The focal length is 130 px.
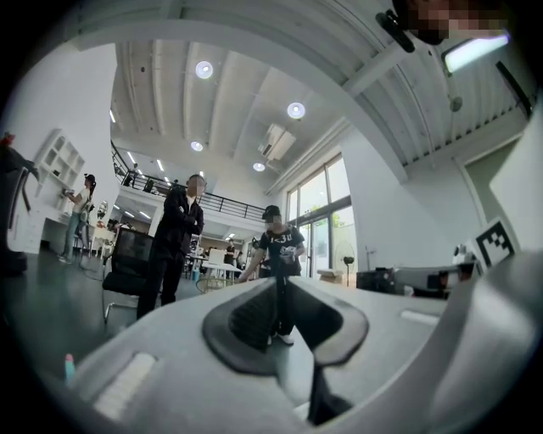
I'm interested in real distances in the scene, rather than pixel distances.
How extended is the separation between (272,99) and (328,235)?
4672 millimetres

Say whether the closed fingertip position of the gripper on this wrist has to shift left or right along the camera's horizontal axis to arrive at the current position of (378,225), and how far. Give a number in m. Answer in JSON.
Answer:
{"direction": "right", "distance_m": 1.917}

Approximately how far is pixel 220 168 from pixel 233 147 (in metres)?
1.237

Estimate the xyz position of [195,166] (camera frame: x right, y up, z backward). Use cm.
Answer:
(-404.9, 239.4, -554.1)

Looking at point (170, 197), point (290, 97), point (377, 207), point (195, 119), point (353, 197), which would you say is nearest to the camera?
point (170, 197)

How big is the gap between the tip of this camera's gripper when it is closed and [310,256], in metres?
4.056

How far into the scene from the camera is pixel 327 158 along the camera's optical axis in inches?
155.39

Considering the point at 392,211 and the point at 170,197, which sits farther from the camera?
the point at 392,211

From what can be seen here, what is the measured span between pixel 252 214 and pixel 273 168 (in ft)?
7.719

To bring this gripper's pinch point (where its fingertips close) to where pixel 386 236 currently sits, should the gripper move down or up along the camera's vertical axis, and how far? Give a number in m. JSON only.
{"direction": "down", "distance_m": 0.333}

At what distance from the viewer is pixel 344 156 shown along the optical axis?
3201 millimetres

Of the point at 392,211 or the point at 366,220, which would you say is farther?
the point at 366,220

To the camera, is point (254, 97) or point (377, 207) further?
point (254, 97)

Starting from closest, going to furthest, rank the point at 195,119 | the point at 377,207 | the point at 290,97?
the point at 377,207 → the point at 290,97 → the point at 195,119

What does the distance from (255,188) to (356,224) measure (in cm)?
520.3

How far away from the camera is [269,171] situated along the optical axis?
6.457m

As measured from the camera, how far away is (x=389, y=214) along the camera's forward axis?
192.4 centimetres

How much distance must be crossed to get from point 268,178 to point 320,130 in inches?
142.53

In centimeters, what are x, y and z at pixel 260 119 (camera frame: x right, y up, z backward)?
(-61.0, 354.9, -415.0)

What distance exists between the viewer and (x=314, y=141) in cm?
448.0

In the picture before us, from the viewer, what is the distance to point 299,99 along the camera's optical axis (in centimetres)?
329.1

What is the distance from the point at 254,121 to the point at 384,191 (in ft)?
15.777

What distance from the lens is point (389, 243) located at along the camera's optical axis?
5.949 feet

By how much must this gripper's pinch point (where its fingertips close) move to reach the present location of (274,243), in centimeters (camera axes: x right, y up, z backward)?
(-3.9, -28.0, -133.4)

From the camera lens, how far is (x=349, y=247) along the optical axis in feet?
9.199

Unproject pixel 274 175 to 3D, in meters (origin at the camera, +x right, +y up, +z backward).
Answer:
(-0.144, 2.107, -6.641)

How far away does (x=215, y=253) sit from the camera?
2034 mm
